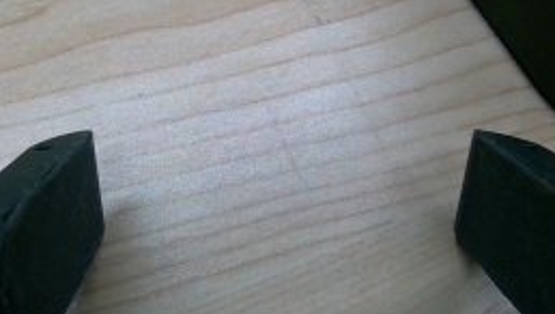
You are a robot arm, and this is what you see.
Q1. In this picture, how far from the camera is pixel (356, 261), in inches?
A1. 3.9

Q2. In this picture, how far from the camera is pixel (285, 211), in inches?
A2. 4.0

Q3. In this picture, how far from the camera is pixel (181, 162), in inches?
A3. 4.2

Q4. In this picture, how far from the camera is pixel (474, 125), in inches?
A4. 4.5

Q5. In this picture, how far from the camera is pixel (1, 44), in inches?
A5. 4.6

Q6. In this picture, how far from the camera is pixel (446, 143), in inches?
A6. 4.4

